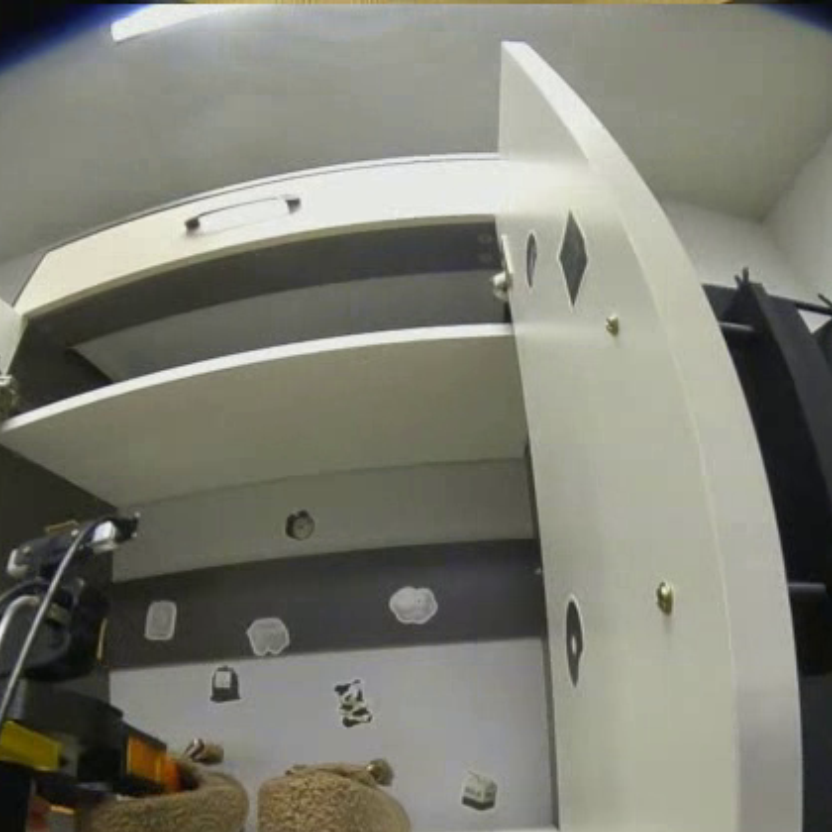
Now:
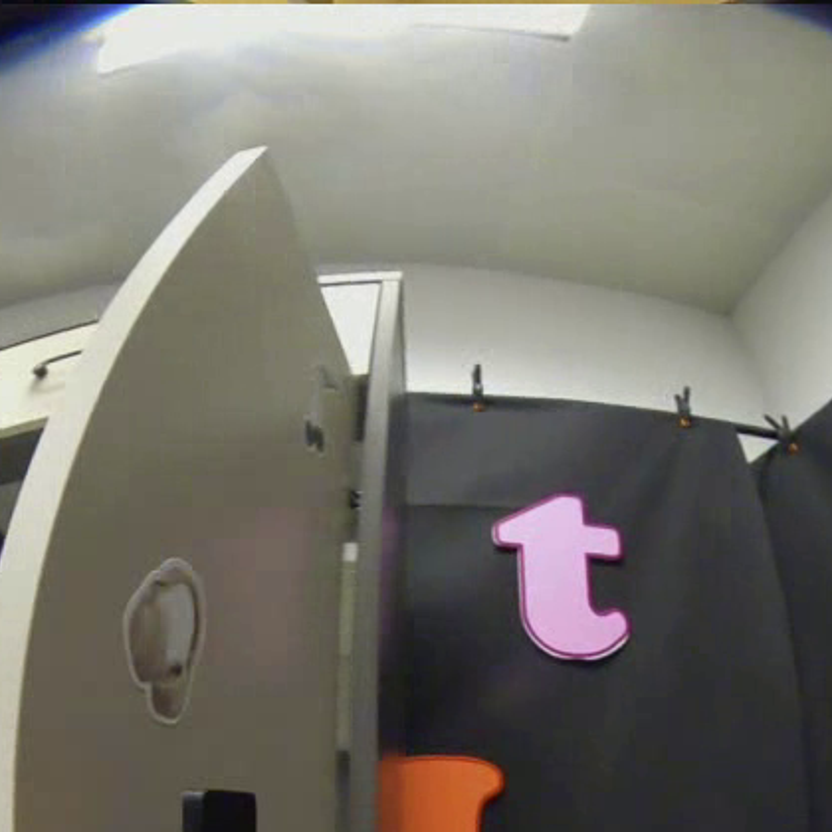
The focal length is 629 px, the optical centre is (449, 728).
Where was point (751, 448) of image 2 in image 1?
[811, 321]
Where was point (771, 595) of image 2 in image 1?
out of view
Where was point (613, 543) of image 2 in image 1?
hidden
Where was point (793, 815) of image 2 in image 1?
out of view
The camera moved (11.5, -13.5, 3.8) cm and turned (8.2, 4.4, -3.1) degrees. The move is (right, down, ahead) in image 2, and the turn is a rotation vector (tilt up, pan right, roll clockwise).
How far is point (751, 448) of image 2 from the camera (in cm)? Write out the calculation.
Same point in image 1: (811, 321)
Lens distortion: too large to triangulate
Depth by eye ≈ 84.4 cm
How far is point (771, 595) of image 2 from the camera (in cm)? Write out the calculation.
Same point in image 1: out of view, so can't triangulate
Depth by eye ≈ 74.3 cm
